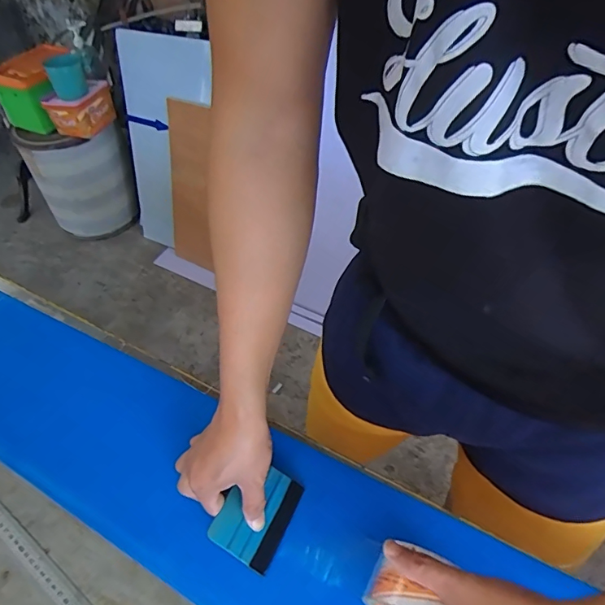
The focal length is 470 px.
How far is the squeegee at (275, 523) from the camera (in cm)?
48.2
